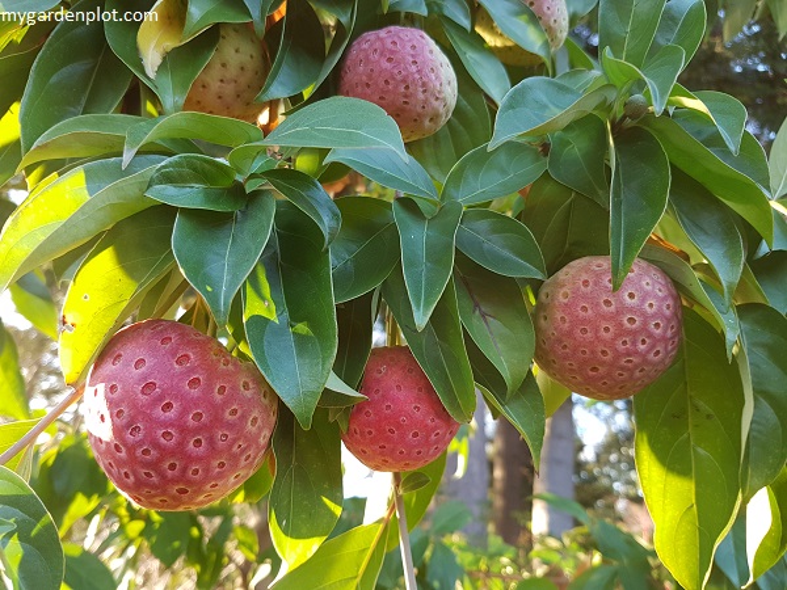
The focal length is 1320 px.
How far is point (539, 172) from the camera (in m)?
0.296
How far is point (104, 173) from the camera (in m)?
0.259
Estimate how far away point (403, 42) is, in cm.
30.4
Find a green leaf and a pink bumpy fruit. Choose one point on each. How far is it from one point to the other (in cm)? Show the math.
Green leaf: at (293, 314), depth ≈ 25.1 cm
Pink bumpy fruit: at (176, 416), depth ≈ 25.1 cm
Gap across the image ≈ 3.0 cm
Depth gap = 25.1 - 25.1 = 0.0 cm
Straight-line distance = sqrt(gap across the image^2 + depth gap^2) = sqrt(3.0^2 + 0.0^2) = 3.0 cm
